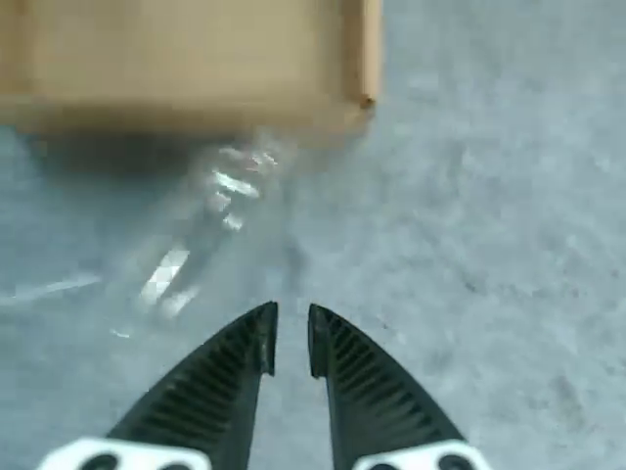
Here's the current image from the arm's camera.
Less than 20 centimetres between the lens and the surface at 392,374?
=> Yes.
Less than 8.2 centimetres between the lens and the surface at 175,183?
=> No.
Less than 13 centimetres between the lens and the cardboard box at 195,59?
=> No.
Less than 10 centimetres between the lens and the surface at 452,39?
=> No.
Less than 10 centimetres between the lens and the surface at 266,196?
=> No.
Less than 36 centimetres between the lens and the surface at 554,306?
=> Yes.
